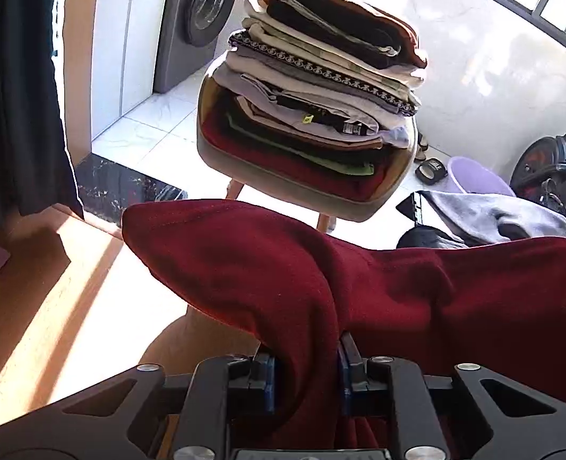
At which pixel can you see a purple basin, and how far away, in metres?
(477, 173), 1.876 metres

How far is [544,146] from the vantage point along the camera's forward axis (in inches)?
61.96

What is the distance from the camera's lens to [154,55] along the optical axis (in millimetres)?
1577

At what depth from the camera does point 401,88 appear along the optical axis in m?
0.834

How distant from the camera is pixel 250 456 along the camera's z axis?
60 mm

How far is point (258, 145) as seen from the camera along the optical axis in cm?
87.5

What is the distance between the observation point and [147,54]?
151.5 cm

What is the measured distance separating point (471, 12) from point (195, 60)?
56.69 inches

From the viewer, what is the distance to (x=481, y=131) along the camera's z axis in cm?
204.0

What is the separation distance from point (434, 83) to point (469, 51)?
0.272 metres

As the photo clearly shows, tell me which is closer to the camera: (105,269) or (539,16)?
(105,269)

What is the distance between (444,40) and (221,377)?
7.103 feet

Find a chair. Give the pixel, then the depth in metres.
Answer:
(298, 194), 0.865 metres

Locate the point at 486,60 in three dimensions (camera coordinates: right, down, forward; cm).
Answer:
(106.3, -91.9, 177.6)

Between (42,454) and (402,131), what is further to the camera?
(402,131)

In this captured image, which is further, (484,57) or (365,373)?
(484,57)

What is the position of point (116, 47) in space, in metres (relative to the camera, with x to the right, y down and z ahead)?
(-0.625, -0.678, 1.269)

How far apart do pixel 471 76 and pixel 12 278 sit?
87.22 inches

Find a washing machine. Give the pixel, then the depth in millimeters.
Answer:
(200, 9), 1671 millimeters

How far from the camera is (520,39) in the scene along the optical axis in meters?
1.632

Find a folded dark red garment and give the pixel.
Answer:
(413, 290)
